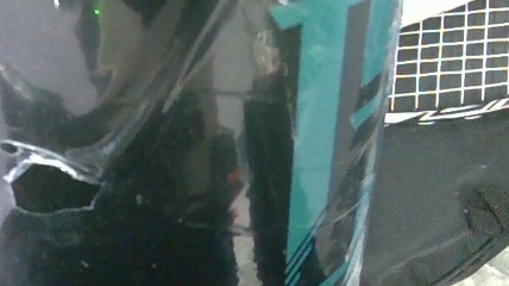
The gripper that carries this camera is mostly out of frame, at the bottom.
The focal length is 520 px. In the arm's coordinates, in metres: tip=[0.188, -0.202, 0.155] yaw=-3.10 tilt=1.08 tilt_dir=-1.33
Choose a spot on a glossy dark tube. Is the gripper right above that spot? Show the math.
Glossy dark tube: pixel (149, 61)
Spot straight below the gripper: (294, 284)
Gap right in the image ≈ 0.037 m (measured parallel to the ground, though from here the point appears left of the landing spot)
Gap up in the image ≈ 0.016 m
Image right, in the arm's axes = (cos(yaw), sin(yaw)) = (cos(-3.10), sin(-3.10)) = (-0.999, -0.042)
Image up, in the arm's axes = (-sin(yaw), cos(yaw)) = (0.042, -0.999)
Move = gap right × image right + gap up × image up = 0.037 × (-0.999, -0.042) + 0.016 × (0.042, -0.999) = (-0.036, -0.018) m
Target = tip + move = (0.188, -0.202) + (-0.036, -0.018) = (0.152, -0.220) m
Distance to move = √((-0.036)² + (-0.018)²) = 0.040 m
Lined up (within 0.02 m)? 0.040 ≥ 0.02, so no
